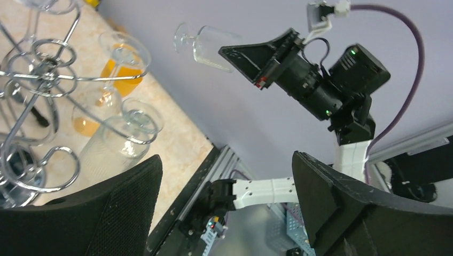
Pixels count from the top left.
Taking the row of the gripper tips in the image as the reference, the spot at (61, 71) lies above it.
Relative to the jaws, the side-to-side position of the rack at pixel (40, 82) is 19.4 centimetres to the left.
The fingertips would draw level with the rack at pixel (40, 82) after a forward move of 10.4 centimetres.
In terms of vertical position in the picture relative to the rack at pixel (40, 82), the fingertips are further down.
